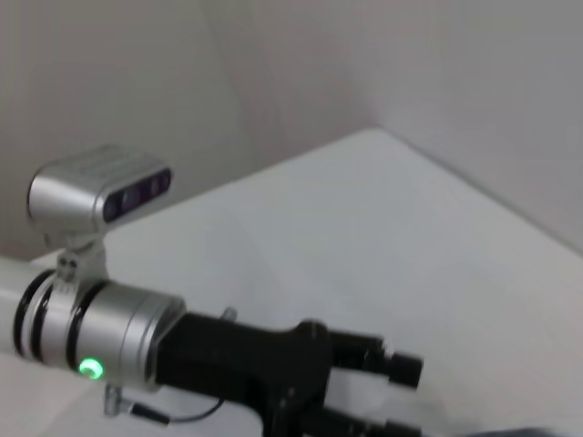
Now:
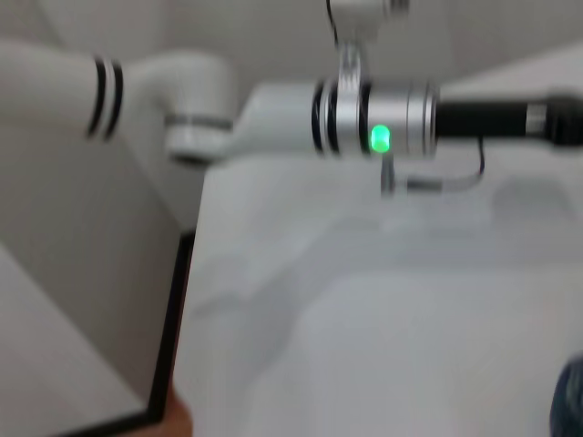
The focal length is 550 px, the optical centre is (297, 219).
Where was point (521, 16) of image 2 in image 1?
[290, 116]
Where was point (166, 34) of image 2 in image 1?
out of view
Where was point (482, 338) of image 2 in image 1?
out of view
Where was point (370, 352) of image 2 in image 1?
out of view
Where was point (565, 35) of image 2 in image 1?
[326, 136]
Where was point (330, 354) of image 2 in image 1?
out of view
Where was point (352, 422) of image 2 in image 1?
out of view
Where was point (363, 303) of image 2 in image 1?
out of view
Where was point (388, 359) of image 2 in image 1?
out of view
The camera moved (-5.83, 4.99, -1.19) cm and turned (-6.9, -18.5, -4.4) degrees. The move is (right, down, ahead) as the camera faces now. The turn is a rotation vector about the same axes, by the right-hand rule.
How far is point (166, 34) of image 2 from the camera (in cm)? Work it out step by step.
In image 1: out of view, so can't triangulate
Estimated depth ≈ 133.4 cm
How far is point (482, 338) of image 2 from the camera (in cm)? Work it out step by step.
In image 1: out of view, so can't triangulate
Estimated depth ≈ 39.9 cm
